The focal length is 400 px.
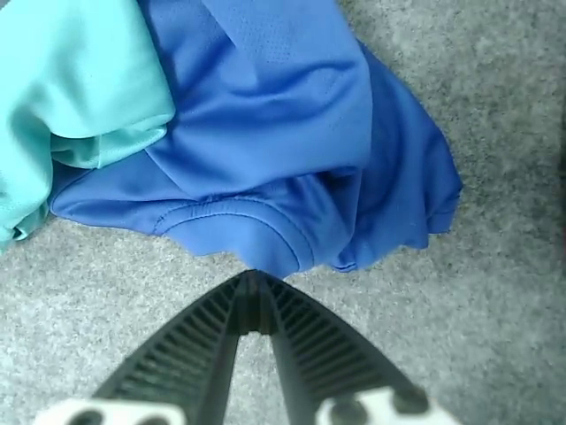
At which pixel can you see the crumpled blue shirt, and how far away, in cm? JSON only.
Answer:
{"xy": [283, 134], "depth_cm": 16.1}

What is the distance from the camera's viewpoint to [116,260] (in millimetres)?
221

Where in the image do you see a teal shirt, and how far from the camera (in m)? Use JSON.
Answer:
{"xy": [72, 88], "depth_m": 0.147}

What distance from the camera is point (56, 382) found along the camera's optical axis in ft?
0.76

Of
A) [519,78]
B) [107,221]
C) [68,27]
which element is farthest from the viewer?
[107,221]

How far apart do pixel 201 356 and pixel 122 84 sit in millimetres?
109

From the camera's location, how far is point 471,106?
186mm

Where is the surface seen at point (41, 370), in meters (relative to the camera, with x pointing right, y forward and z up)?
(-0.140, 0.233, -0.092)

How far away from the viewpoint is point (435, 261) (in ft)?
0.64

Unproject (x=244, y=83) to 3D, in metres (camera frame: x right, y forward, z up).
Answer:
(-0.015, 0.160, 0.052)

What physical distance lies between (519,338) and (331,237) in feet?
0.36

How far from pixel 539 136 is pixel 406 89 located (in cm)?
6.4

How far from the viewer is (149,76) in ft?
0.50

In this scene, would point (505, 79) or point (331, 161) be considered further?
point (505, 79)

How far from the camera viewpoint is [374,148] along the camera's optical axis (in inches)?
7.05

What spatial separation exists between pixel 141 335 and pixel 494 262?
7.37 inches

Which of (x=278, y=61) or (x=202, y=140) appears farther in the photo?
(x=202, y=140)

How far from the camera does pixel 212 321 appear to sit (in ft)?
0.34

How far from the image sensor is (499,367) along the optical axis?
0.637 ft
